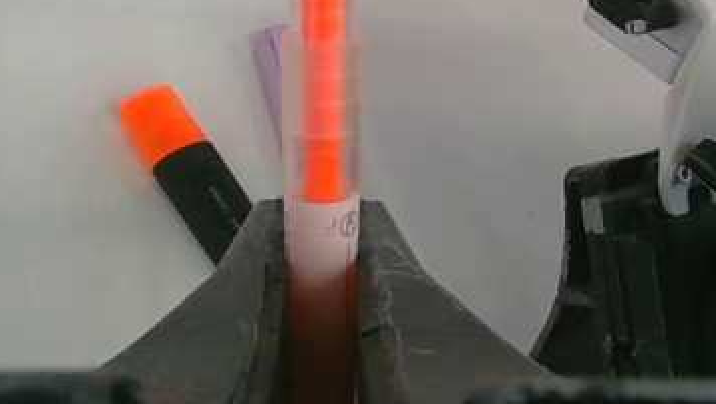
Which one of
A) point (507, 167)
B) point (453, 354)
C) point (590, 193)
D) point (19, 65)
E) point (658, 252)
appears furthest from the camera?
point (507, 167)

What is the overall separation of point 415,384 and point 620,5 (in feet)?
0.617

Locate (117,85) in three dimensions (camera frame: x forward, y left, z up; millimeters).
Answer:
(367, 104, 51)

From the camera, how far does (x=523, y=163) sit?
1.343 ft

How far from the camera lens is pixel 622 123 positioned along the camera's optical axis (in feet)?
1.461

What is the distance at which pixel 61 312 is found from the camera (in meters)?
0.304

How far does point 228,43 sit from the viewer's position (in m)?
0.400

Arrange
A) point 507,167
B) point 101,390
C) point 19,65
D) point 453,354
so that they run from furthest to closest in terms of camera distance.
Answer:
1. point 507,167
2. point 19,65
3. point 453,354
4. point 101,390

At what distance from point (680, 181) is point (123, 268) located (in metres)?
0.197

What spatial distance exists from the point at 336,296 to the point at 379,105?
301mm

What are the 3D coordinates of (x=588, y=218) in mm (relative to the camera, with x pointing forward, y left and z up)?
(242, -64, -4)

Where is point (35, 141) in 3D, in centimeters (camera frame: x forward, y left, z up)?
(34.0, 12.9, 2.4)

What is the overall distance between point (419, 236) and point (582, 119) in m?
0.126

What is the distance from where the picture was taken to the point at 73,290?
12.22 inches

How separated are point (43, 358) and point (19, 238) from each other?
1.91 inches

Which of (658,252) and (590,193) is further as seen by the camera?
(590,193)

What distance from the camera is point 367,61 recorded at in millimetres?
420

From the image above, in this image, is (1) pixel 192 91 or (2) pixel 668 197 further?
(1) pixel 192 91

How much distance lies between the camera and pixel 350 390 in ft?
0.364

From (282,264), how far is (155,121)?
0.241 meters

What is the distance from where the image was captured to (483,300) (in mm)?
358

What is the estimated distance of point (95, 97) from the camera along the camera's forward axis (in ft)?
1.181

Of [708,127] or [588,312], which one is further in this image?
[588,312]
